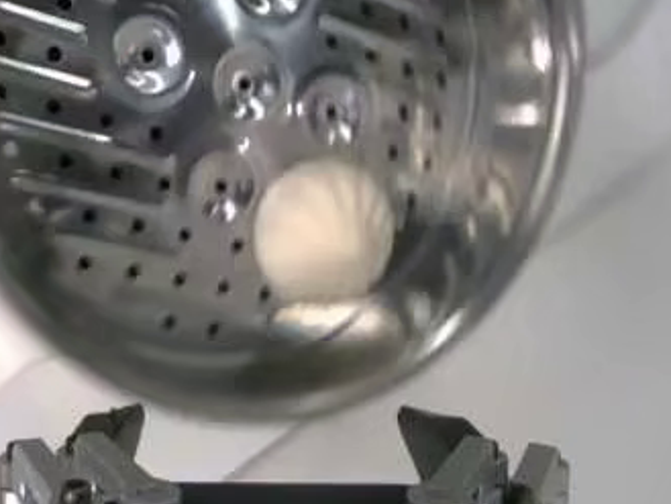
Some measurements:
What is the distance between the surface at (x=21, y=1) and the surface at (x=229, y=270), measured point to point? 16.2 centimetres.
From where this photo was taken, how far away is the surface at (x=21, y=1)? 27.7 centimetres.
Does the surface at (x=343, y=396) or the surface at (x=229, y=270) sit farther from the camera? The surface at (x=229, y=270).
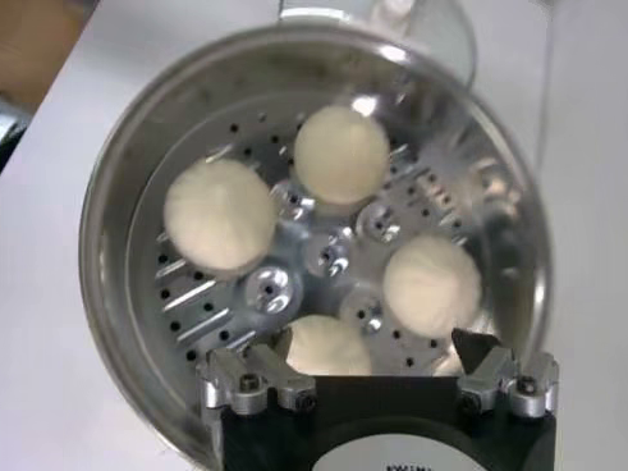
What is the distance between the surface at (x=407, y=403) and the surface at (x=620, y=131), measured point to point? 65.7 centimetres.
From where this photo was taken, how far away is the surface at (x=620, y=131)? 59.1 centimetres.
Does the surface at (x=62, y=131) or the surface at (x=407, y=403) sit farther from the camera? The surface at (x=62, y=131).
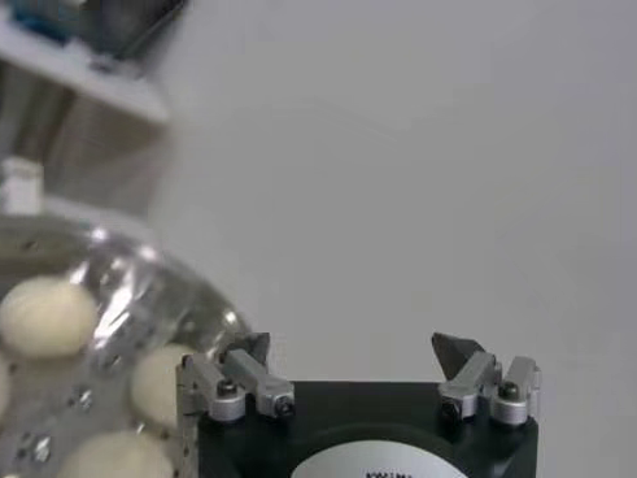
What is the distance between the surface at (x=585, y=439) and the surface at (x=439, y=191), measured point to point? 27.2 centimetres.
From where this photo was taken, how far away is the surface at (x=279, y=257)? 64.3 centimetres.
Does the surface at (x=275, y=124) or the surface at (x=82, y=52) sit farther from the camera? The surface at (x=82, y=52).
